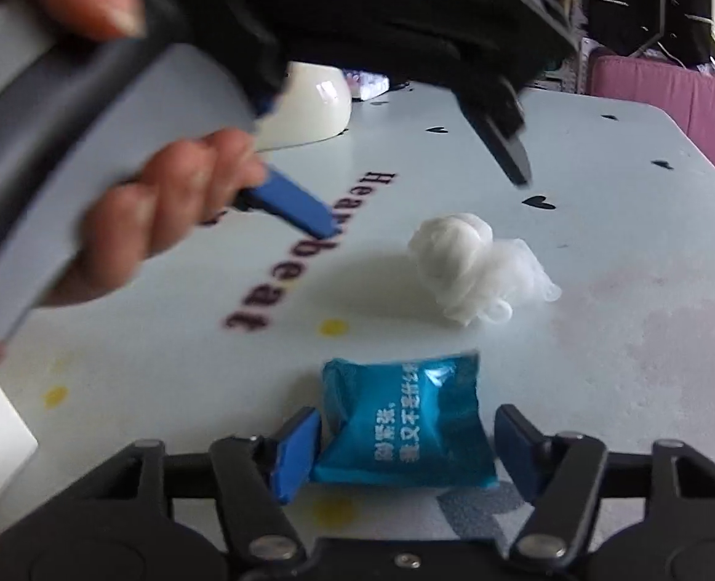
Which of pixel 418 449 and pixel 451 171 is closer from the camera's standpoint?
pixel 418 449

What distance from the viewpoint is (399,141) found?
459 millimetres

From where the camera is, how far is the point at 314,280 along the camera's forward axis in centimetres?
25.5

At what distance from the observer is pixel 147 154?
7.7 centimetres

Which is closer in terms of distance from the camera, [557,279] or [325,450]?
[325,450]

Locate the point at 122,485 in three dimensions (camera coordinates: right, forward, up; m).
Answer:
(-0.051, 0.082, -0.040)

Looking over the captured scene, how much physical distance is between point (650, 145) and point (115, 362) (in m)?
0.564

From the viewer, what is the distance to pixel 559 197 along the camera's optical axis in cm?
32.5

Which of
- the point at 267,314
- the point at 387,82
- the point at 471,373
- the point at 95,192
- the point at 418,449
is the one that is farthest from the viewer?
the point at 387,82

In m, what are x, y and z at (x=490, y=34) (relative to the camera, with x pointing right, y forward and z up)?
(0.030, 0.093, 0.061)

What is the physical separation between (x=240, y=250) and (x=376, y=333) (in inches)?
4.96

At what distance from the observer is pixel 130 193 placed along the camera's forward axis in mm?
71

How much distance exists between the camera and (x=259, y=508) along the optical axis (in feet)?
0.234

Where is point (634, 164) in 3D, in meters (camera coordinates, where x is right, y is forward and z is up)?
(0.277, 0.391, 0.132)

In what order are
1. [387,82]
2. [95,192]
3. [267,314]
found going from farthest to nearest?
[387,82], [267,314], [95,192]

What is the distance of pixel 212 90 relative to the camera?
0.296 feet

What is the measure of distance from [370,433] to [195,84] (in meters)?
0.116

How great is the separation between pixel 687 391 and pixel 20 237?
0.743 feet

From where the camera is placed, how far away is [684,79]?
42.80 inches

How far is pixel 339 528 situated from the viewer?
13.3 cm

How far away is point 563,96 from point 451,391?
0.681 metres

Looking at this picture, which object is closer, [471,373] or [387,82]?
[471,373]

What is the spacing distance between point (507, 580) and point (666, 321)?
20.3 centimetres
